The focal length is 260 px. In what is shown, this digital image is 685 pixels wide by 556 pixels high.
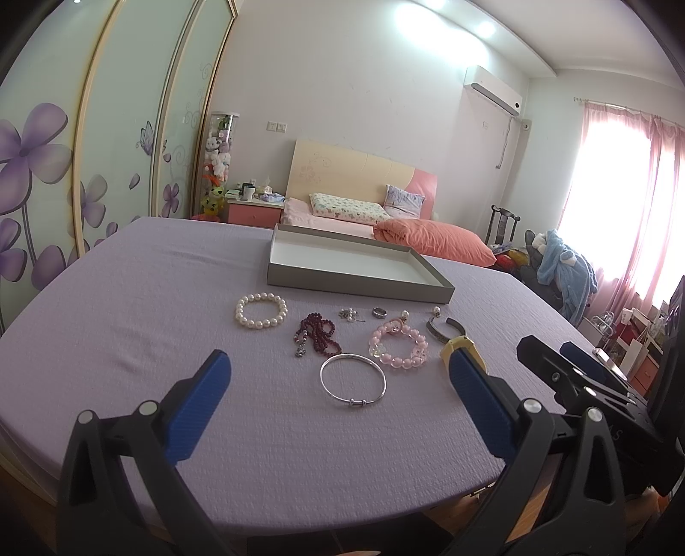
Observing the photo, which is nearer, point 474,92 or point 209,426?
point 209,426

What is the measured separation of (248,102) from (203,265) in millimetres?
2215

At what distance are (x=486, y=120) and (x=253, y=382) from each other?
11.233 ft

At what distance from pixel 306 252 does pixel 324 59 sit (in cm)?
233.5

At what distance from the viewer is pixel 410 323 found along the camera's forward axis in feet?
1.245

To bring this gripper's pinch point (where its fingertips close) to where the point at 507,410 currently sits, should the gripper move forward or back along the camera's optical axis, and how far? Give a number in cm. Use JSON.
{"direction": "back", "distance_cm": 6.7}

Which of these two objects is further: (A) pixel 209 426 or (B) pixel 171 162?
(B) pixel 171 162

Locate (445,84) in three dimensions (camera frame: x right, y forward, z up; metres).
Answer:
(1.111, 2.080, 2.082)

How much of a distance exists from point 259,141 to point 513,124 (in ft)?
10.071

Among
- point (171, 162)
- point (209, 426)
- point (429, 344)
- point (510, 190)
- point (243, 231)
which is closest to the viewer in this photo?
point (209, 426)

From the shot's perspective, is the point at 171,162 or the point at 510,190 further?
the point at 510,190

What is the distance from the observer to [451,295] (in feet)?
1.490

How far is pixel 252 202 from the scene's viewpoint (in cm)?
196.4

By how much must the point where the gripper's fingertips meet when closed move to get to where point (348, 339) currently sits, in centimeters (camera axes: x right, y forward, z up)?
(0.8, 18.4, -3.9)

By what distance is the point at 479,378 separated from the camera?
8.3 cm

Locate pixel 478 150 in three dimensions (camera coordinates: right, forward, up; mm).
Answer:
(1597, 2513, 1512)

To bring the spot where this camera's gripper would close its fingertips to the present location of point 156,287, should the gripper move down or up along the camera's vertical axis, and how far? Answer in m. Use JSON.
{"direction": "up", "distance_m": 0.024}

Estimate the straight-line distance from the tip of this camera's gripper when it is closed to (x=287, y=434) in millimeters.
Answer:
112

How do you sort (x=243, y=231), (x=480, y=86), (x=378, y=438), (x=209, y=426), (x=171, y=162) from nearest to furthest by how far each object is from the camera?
(x=209, y=426) < (x=378, y=438) < (x=243, y=231) < (x=171, y=162) < (x=480, y=86)

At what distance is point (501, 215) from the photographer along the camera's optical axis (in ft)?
8.058

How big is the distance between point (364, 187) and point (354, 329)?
2.268m

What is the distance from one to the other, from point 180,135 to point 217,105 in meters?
0.611

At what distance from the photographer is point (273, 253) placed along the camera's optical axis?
47.9 centimetres

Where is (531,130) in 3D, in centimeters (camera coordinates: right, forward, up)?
(241.5, 228.7, 190.2)

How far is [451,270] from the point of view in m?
0.663

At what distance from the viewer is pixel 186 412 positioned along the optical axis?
0.215 ft

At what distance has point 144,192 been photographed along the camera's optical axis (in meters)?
1.170
